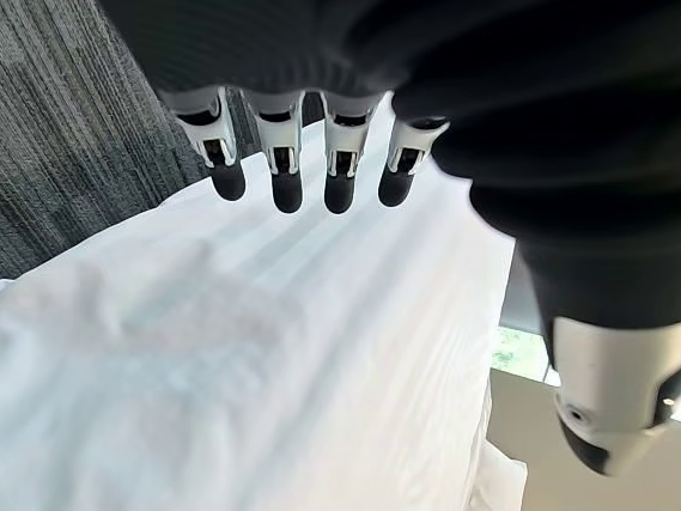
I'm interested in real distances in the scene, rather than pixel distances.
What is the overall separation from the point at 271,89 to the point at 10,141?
0.588 metres

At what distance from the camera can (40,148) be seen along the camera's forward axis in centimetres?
51.4

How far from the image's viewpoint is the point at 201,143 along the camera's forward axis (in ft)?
0.434

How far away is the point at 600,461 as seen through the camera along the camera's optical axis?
0.314ft

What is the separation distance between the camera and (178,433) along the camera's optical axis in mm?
159

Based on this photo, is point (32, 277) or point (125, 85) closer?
point (32, 277)

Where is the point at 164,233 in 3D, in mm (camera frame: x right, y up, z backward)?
(-117, 14, -250)

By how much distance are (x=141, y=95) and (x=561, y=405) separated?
713mm

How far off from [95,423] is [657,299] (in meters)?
0.204

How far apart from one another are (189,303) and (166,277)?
2.6 centimetres

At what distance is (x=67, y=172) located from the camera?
54.4 centimetres

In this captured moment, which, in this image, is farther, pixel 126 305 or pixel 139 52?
pixel 126 305

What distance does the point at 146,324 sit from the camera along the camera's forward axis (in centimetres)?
20.3

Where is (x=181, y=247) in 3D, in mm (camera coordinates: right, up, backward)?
(-102, 5, -241)

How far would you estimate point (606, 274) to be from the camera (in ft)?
0.206

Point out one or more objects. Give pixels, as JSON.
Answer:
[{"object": "white pillow", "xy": [491, 508]}]

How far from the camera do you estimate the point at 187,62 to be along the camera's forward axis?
72mm
